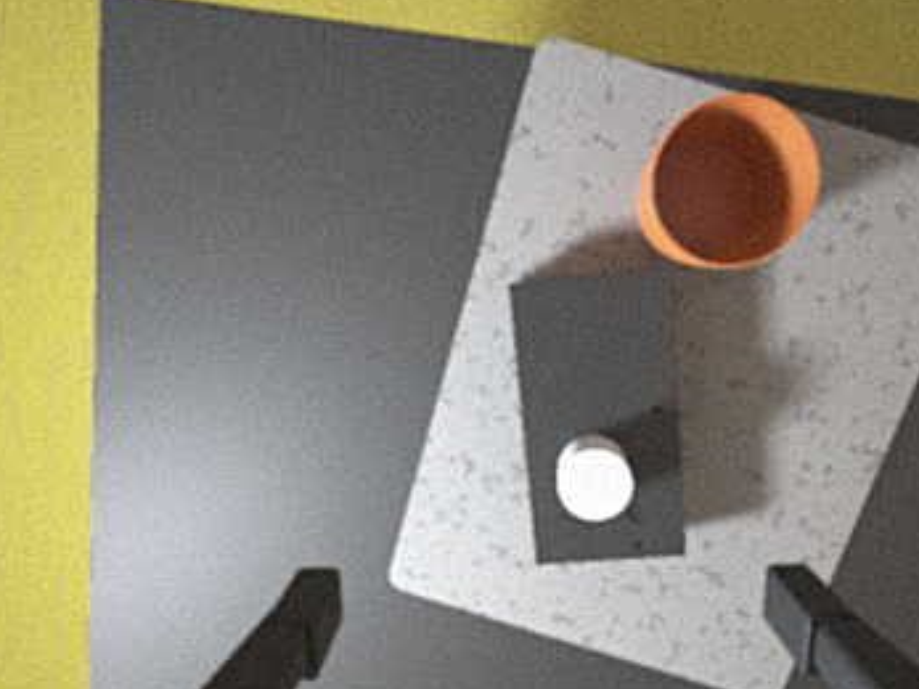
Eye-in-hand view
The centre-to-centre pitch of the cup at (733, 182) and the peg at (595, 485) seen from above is 8 inches.
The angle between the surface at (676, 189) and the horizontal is 0°.
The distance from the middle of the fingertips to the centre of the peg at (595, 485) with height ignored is 3 inches.
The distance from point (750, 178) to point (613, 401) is 7 inches.
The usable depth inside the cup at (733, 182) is 4 inches.
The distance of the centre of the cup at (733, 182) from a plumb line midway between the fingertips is 6 inches.
